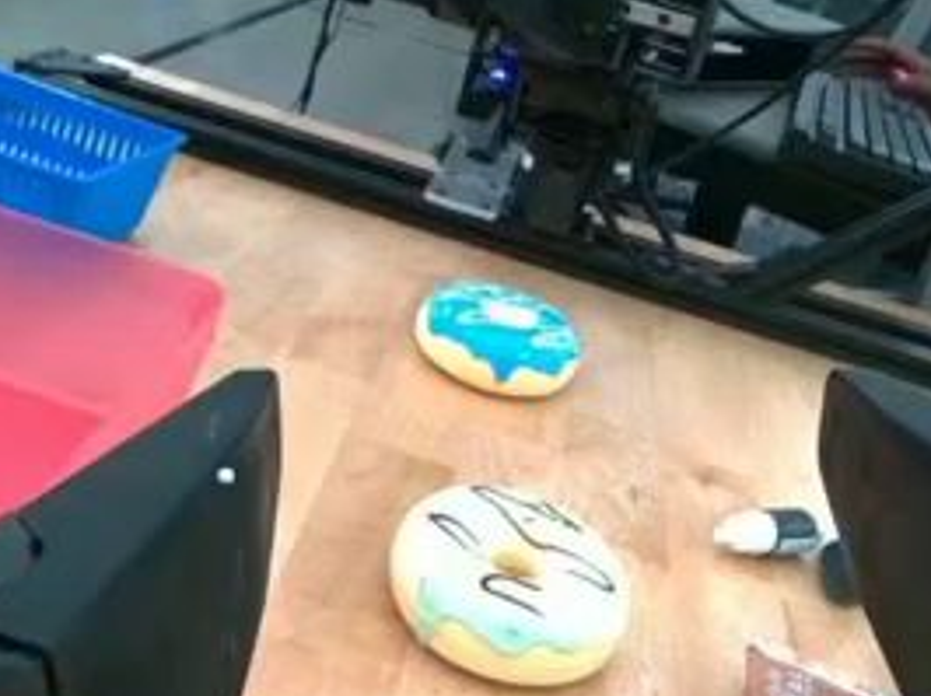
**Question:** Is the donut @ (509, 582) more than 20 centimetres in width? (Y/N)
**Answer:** N

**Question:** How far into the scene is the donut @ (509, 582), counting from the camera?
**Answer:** 36.9 centimetres

